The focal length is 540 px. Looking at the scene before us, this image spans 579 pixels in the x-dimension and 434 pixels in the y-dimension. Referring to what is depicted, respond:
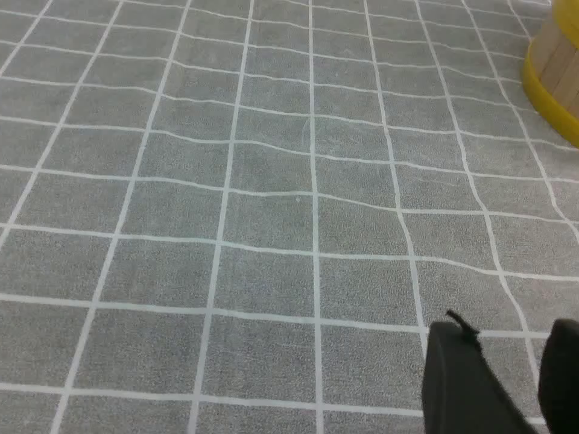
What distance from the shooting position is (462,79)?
0.411 metres

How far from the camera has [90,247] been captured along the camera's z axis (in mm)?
252

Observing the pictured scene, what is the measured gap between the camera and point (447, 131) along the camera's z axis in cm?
36.2

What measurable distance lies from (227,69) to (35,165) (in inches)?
5.82

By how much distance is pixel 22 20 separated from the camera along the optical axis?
38.0 centimetres

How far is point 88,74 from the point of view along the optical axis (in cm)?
34.7

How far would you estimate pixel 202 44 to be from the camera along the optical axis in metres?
0.393

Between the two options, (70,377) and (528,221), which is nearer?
(70,377)

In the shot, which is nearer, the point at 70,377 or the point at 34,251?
the point at 70,377

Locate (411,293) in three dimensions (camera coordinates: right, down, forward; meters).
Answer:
(0.059, 0.037, 0.261)

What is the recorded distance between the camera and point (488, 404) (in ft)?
0.267

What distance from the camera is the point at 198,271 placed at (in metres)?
0.252

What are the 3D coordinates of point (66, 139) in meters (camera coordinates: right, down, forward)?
(-0.122, -0.042, 0.301)

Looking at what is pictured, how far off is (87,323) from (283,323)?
0.082m

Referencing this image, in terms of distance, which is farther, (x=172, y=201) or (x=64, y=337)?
(x=172, y=201)

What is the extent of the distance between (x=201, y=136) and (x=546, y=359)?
9.58 inches

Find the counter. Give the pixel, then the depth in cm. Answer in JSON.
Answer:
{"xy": [146, 240], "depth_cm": 26.0}

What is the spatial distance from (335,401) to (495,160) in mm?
204
